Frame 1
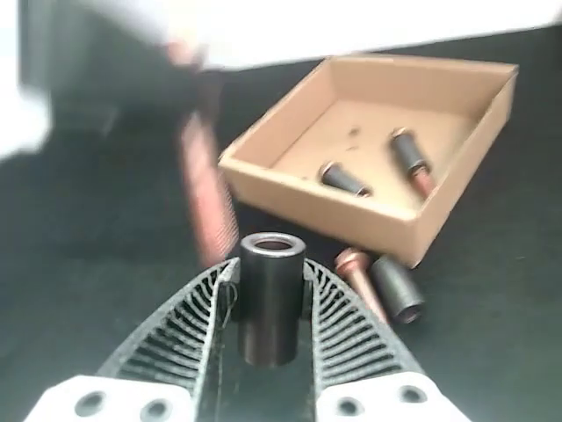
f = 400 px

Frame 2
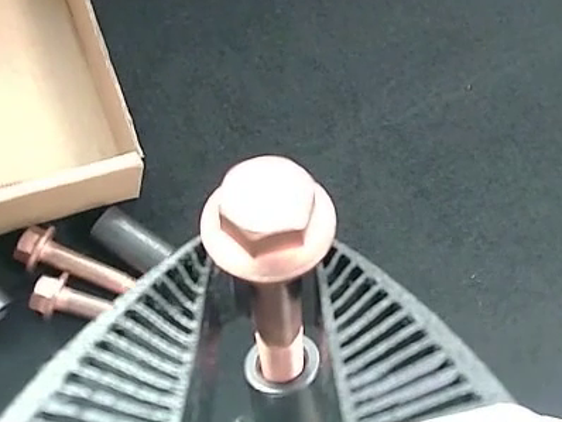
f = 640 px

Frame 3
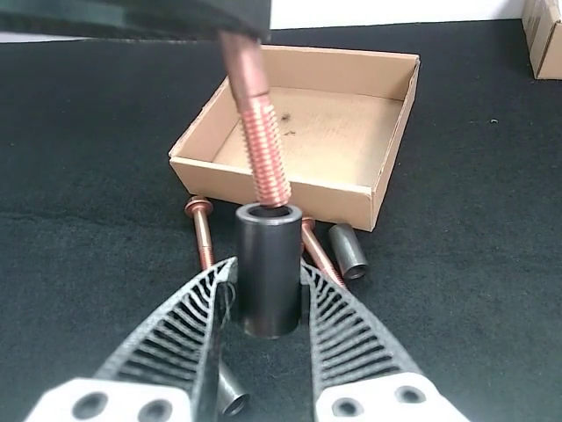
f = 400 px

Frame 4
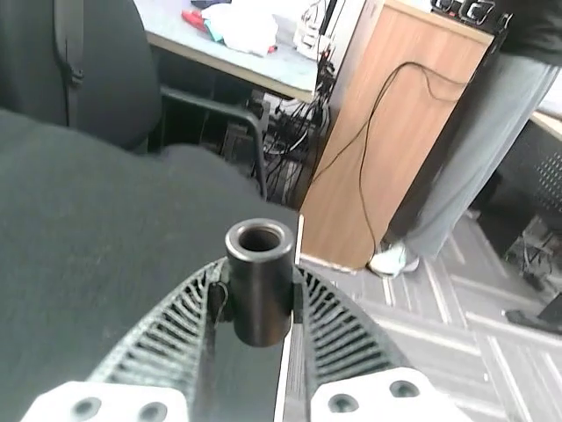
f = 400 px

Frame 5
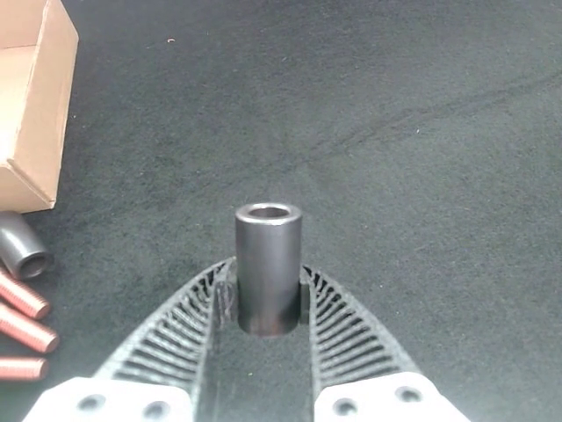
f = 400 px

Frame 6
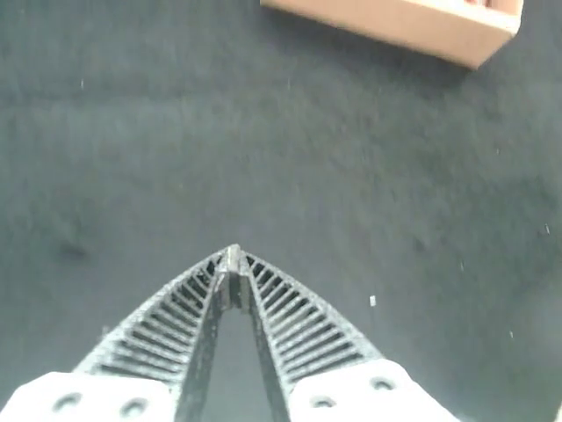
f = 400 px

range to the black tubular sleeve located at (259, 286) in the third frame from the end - 11.2 centimeters.
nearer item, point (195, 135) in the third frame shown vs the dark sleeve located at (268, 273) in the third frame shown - The dark sleeve located at (268, 273) in the third frame shown.
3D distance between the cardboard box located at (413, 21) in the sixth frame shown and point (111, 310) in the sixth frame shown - 21.9 centimeters.
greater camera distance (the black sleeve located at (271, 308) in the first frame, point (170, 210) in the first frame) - Point (170, 210) in the first frame.
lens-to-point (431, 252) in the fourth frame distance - 147.2 centimeters.
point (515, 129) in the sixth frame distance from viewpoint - 24.8 centimeters.
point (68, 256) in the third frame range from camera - 31.7 centimeters.
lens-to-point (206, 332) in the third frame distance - 9.6 centimeters.
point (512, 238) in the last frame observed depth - 23.5 centimeters.
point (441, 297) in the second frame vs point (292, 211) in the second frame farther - Point (441, 297) in the second frame.
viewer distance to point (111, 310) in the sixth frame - 20.0 centimeters.
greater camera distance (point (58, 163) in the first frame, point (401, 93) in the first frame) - Point (58, 163) in the first frame.
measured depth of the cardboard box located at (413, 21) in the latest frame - 21.8 centimeters.
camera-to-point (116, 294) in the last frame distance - 20.2 centimeters.
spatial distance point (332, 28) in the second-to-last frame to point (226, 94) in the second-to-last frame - 9.5 centimeters.
